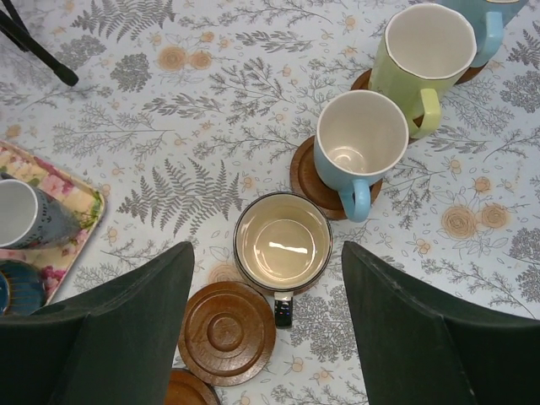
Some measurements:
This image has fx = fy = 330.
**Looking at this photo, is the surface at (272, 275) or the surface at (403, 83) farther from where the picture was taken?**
the surface at (272, 275)

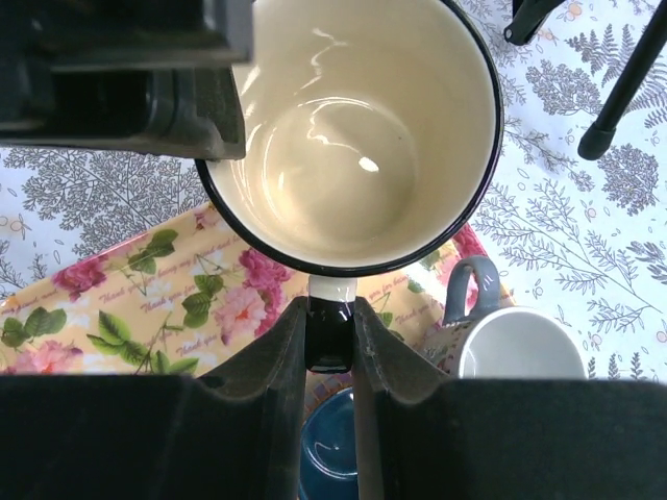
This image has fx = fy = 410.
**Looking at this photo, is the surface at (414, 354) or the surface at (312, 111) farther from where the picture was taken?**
the surface at (312, 111)

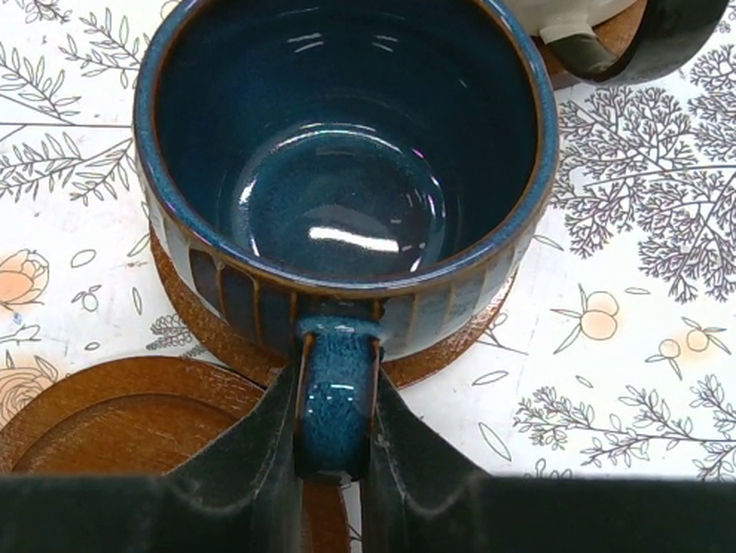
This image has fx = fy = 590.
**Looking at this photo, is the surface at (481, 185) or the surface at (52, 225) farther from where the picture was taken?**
the surface at (52, 225)

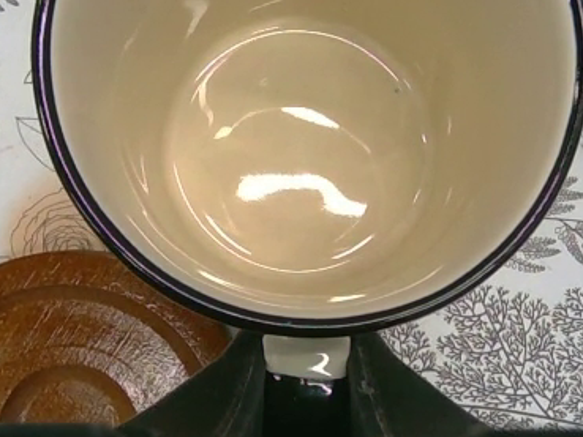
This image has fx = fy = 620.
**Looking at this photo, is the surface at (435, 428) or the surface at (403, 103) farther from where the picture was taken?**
the surface at (403, 103)

